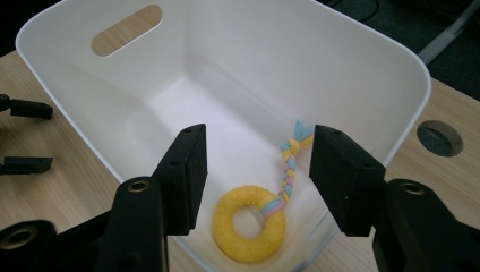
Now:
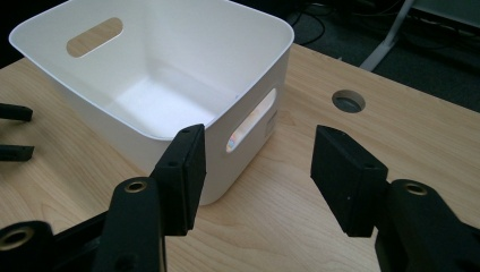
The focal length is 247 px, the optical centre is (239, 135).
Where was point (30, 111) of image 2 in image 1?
[50, 109]
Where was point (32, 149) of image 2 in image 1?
[50, 161]
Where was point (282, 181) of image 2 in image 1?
[348, 246]
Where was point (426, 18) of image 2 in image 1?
out of view
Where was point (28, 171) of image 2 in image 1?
[46, 186]
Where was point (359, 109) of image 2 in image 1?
[450, 148]
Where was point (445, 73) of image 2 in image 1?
out of view
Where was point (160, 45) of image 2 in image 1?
[204, 40]
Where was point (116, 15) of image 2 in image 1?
[155, 2]
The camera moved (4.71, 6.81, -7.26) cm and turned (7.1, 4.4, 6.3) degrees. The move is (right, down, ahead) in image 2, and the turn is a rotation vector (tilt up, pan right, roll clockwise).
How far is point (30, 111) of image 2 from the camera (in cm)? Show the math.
Same point in image 1: (50, 109)
Lens distortion: small
With the camera's turn undone = (50, 109) rotated by (-7.1, -4.4, -6.3) degrees = (18, 162)
Parallax in y = 162 - 111 = 51 px
Pixels from centre = 162 - 135 = 27 px
Depth = (focal length * move down - pixels from centre * move ahead) / parallax = (247 * 6.81 - 27 * (-7.26)) / 51 = (1682.07 - (-196.02)) / 51 = 1878.09 / 51 = 36.8 cm
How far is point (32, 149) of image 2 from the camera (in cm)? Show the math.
Same point in image 1: (50, 161)
Lens distortion: small
With the camera's turn undone = (50, 161) rotated by (-7.1, -4.4, -6.3) degrees = (18, 219)
Parallax in y = 219 - 149 = 70 px
Pixels from centre = 219 - 135 = 84 px
Depth = (focal length * move down - pixels from centre * move ahead) / parallax = (247 * 6.81 - 84 * (-7.26)) / 70 = (1682.07 - (-609.84)) / 70 = 2291.91 / 70 = 32.7 cm
